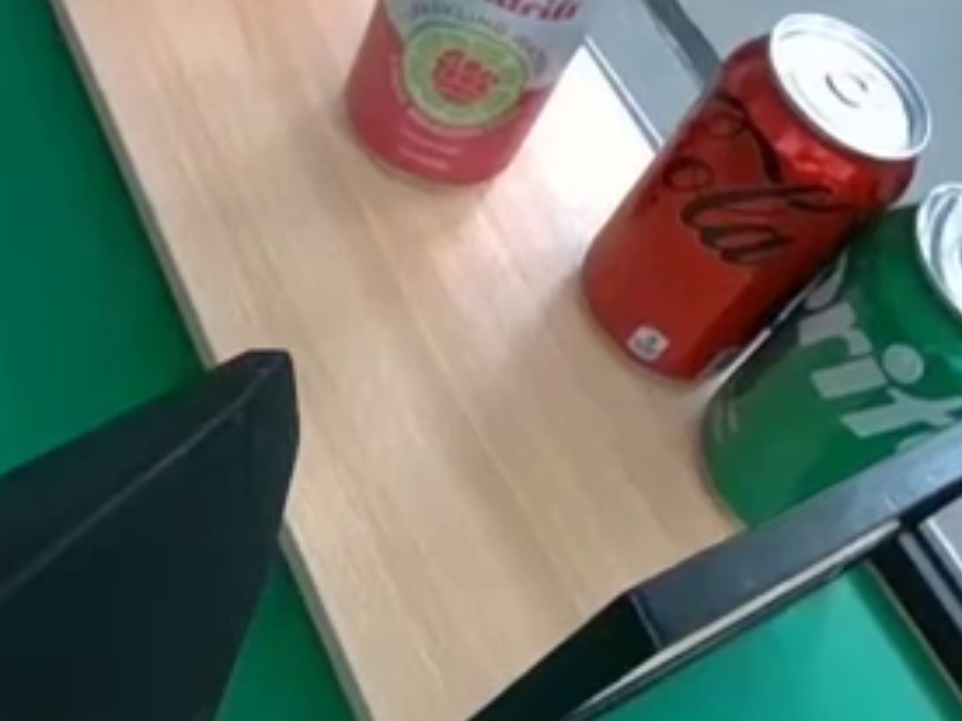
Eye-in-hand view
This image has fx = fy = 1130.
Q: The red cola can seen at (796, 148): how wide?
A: About 6 centimetres
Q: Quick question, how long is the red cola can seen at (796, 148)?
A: About 13 centimetres
